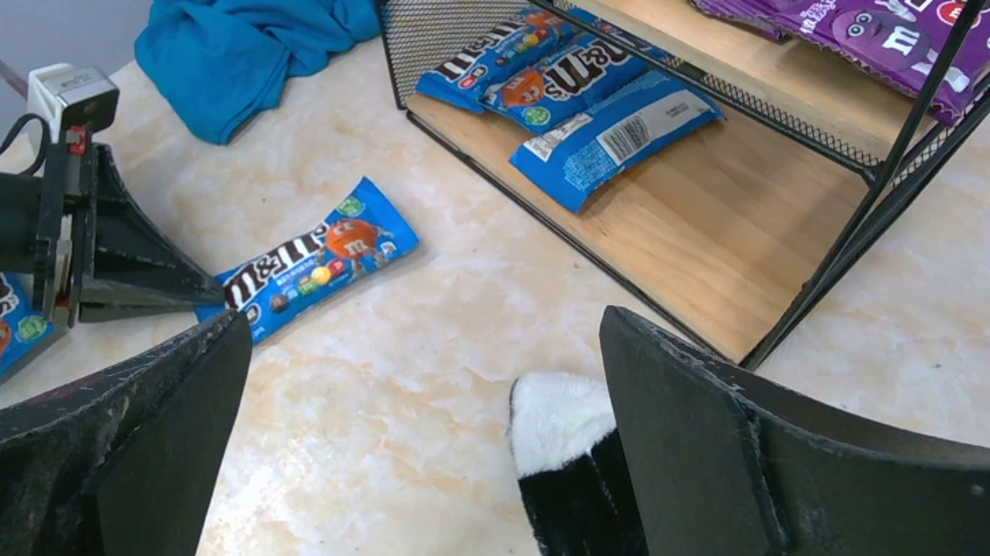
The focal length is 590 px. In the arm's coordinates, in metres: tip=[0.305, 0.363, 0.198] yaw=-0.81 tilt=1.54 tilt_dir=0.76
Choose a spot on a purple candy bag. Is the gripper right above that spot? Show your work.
Purple candy bag: pixel (880, 18)
Spot straight below the gripper: (478, 508)
Error right in the image ≈ 0.144 m
Error up in the image ≈ 0.091 m
Image right, in the arm's axes = (cos(yaw), sin(yaw)) = (cos(-0.81), sin(-0.81)) = (0.689, -0.724)
Image up, in the arm's axes = (-sin(yaw), cos(yaw)) = (0.724, 0.689)
Move = error right × image right + error up × image up = 0.144 × (0.689, -0.724) + 0.091 × (0.724, 0.689) = (0.165, -0.042) m
Goal = tip + move = (0.305, 0.363) + (0.165, -0.042) = (0.470, 0.321) m
Length of the move = √(0.165² + (-0.042)²) = 0.170 m
Lined up (within 0.02 m)? 0.170 ≥ 0.02, so no
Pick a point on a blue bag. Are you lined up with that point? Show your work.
Blue bag: pixel (655, 111)
Spot straight below the gripper: (478, 508)
Error right in the image ≈ 0.126 m
Error up in the image ≈ 0.217 m
Image right, in the arm's axes = (cos(yaw), sin(yaw)) = (cos(-0.81), sin(-0.81)) = (0.689, -0.724)
Image up, in the arm's axes = (-sin(yaw), cos(yaw)) = (0.724, 0.689)
Move = error right × image right + error up × image up = 0.126 × (0.689, -0.724) + 0.217 × (0.724, 0.689) = (0.244, 0.058) m
Goal = tip + move = (0.305, 0.363) + (0.244, 0.058) = (0.549, 0.421) m
Length of the move = √(0.244² + 0.058²) = 0.251 m
Lined up (within 0.02 m)? 0.251 ≥ 0.02, so no
